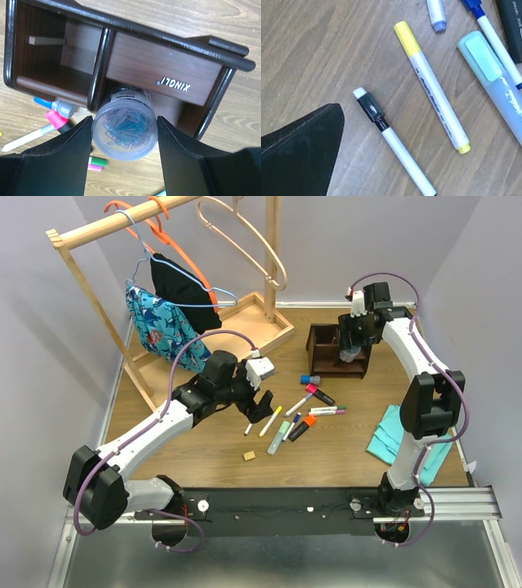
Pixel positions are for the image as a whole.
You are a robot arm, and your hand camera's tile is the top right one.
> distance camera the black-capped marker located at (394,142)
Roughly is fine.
30 centimetres
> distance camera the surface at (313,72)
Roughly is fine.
32 centimetres
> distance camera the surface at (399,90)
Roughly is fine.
31 centimetres
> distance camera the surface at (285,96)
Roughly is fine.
32 centimetres
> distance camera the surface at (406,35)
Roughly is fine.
30 centimetres
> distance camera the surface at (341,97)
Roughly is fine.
31 centimetres
